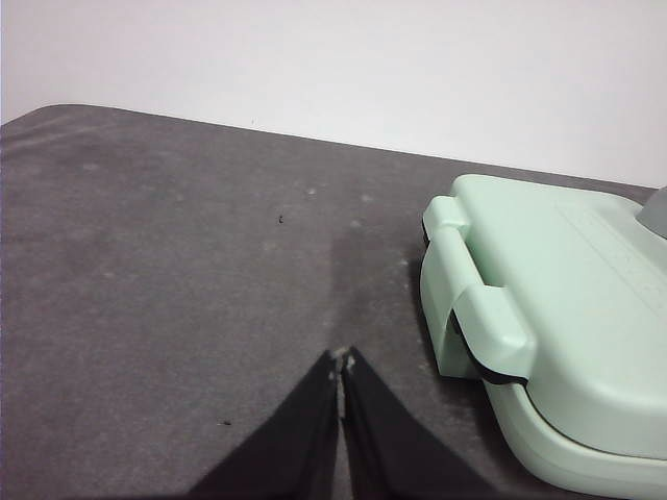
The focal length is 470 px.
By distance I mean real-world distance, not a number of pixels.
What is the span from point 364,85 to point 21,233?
46.7 cm

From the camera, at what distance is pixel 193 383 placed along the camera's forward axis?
27.3 centimetres

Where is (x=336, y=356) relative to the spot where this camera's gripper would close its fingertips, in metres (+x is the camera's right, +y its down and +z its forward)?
(-0.002, -0.003, -0.005)

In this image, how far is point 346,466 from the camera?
0.243 metres

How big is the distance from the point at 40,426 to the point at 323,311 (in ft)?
0.601

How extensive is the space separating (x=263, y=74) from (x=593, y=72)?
46.3 cm

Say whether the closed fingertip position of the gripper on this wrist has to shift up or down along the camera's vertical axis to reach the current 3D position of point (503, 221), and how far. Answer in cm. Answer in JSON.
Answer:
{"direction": "up", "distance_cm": 5.0}

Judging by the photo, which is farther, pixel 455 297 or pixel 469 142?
pixel 469 142

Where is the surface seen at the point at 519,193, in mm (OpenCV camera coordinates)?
(142, -46, 379)

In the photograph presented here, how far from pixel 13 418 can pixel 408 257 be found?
12.32 inches

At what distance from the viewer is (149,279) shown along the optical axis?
351 mm

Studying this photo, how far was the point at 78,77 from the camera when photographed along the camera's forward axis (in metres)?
0.657

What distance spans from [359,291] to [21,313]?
231 mm

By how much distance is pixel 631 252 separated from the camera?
309 millimetres

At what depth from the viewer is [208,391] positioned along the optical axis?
0.887 feet

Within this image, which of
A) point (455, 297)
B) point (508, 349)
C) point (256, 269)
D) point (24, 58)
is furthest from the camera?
point (24, 58)

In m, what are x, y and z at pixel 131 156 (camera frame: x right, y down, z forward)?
(-0.241, -0.108, 0.546)

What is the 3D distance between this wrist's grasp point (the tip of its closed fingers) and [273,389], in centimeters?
16.9

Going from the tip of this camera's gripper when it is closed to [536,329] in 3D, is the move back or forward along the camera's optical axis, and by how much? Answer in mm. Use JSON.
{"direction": "forward", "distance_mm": 105}

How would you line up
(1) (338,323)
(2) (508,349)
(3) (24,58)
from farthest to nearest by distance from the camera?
1. (3) (24,58)
2. (1) (338,323)
3. (2) (508,349)

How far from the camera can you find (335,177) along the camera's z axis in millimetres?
588

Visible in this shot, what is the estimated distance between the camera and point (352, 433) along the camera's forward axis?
101 mm

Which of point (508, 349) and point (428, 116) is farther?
point (428, 116)

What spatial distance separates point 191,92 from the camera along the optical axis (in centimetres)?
67.1

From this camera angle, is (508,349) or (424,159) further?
(424,159)

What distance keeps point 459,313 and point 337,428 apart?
0.168m

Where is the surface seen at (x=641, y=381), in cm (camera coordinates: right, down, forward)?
(12.6, 5.5, 20.0)
